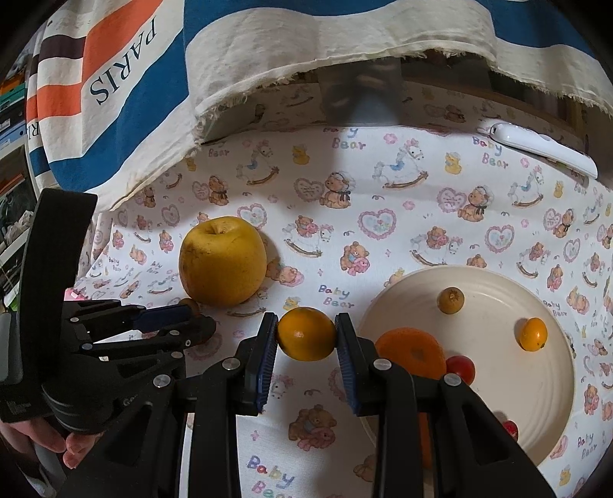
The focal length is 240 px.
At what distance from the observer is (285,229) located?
248 mm

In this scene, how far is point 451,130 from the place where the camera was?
0.15m

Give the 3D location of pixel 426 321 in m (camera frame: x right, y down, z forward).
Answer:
(0.099, 0.053, 0.171)

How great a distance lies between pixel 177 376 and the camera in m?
0.10

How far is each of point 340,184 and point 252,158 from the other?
87 millimetres

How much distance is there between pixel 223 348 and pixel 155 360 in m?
0.09

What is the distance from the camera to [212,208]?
0.26m

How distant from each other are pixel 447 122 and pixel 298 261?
0.787 ft

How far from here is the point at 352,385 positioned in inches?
2.83

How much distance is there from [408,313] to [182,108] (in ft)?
0.81

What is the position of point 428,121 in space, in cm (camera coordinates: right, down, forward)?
(13.9, -15.7, 20.9)

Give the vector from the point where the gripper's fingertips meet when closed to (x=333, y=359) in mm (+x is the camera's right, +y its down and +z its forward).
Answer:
(19, 39, 35)

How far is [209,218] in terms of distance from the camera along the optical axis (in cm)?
26.8

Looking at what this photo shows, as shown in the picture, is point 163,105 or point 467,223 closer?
point 163,105

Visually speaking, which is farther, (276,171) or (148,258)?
(148,258)

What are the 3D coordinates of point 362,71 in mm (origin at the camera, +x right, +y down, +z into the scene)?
(47, -157, 148)

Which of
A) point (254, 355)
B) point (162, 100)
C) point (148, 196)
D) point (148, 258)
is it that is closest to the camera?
point (254, 355)

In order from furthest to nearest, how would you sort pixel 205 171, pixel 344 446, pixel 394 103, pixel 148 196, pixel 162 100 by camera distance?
pixel 148 196
pixel 205 171
pixel 394 103
pixel 162 100
pixel 344 446

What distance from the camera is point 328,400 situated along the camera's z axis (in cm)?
13.8

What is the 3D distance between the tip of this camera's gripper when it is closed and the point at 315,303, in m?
0.09

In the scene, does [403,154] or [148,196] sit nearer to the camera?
[403,154]

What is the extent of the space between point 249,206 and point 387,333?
18.7 cm

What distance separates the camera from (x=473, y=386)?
0.384 ft

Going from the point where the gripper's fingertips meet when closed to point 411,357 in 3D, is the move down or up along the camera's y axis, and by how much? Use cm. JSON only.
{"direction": "down", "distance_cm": 1.8}

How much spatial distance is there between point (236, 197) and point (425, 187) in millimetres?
190

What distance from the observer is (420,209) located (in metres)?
0.19

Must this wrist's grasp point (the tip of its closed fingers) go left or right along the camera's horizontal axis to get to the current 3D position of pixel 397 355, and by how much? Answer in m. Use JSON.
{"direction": "right", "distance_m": 0.049}
